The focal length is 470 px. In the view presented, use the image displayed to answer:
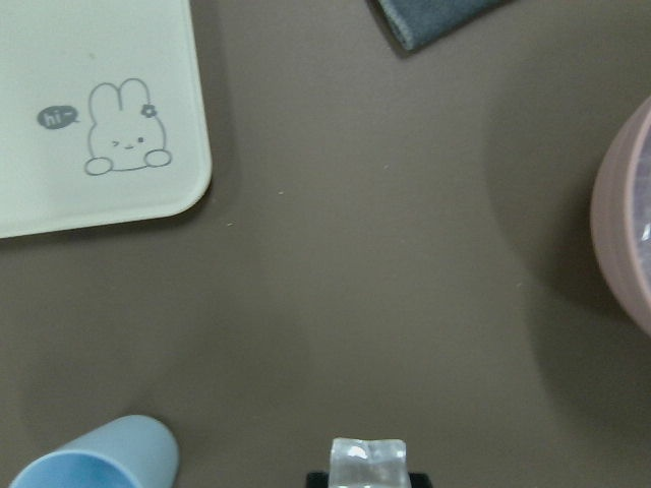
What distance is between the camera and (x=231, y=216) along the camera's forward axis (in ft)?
1.06

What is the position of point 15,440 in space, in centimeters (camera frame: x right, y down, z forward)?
(-21.4, 13.7, 32.2)

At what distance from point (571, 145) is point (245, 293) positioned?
245 millimetres

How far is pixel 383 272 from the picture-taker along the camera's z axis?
0.32 metres

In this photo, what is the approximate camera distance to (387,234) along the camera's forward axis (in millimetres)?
322

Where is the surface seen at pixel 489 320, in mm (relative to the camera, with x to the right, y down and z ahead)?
(111, 54, 321)

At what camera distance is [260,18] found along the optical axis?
0.32m

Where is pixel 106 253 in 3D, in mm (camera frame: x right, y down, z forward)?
(-151, 8, 323)

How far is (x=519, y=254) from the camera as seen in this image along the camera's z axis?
0.32 meters

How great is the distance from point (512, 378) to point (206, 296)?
0.707 ft

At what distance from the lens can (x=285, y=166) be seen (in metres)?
0.32

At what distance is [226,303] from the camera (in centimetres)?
32.2

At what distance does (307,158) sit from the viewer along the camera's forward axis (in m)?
0.32

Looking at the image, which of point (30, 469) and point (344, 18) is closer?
point (30, 469)

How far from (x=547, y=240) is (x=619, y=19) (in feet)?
0.53

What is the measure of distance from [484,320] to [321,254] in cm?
12.0

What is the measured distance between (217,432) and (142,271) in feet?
0.40

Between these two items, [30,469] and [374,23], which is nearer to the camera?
[30,469]

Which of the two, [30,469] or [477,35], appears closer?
[30,469]

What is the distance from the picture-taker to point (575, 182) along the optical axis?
1.054 feet
